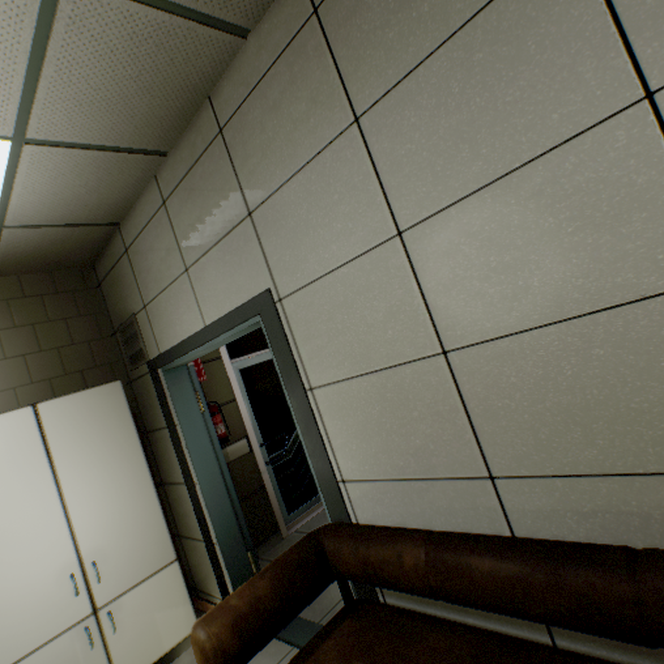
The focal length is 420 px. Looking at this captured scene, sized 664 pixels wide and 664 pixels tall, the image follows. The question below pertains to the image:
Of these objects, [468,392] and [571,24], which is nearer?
[571,24]

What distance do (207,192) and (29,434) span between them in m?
2.10

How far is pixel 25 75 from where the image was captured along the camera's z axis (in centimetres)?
170

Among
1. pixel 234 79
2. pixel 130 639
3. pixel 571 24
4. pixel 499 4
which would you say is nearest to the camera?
pixel 571 24

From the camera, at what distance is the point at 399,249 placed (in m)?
1.62

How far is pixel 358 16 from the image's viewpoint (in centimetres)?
152

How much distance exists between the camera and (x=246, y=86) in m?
2.01

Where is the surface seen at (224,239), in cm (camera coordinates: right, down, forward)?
(-63, -54, 241)

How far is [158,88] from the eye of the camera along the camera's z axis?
2.03 m

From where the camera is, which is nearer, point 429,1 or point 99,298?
point 429,1

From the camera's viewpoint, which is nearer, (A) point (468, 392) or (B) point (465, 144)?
(B) point (465, 144)

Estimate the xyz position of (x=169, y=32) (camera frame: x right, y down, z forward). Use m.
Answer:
(-0.70, -1.29, 1.74)

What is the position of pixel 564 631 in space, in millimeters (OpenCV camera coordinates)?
(815, 1049, 1522)

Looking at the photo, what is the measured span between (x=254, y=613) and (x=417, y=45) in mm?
2229

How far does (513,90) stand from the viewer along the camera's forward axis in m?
1.23

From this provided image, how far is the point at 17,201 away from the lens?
2554 millimetres

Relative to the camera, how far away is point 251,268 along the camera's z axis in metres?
2.29

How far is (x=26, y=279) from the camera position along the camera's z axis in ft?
12.0

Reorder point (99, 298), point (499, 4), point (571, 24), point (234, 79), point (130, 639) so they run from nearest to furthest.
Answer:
point (571, 24) < point (499, 4) < point (234, 79) < point (130, 639) < point (99, 298)

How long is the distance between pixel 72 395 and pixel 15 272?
4.24ft

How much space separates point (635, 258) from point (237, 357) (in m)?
4.42

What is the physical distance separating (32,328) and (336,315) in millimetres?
3104

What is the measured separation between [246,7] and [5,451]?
3035mm
